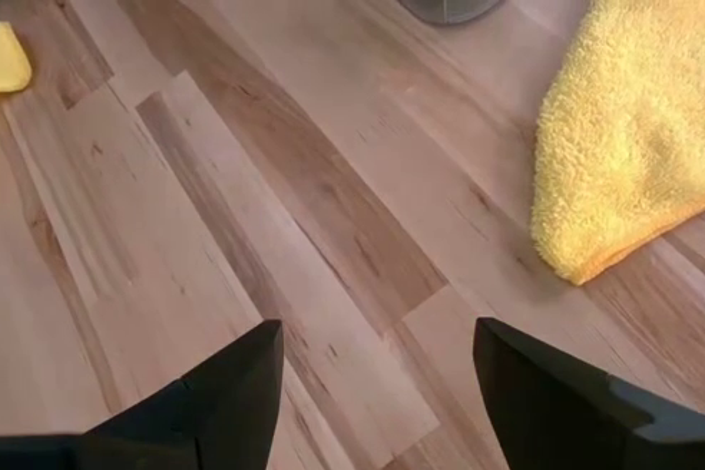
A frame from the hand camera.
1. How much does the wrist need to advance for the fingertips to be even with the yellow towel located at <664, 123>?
12.4 cm
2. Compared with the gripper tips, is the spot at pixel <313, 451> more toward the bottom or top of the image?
bottom
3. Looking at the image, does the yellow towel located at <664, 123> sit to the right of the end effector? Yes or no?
yes
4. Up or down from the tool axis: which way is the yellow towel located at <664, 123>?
up
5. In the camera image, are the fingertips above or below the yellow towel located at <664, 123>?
below
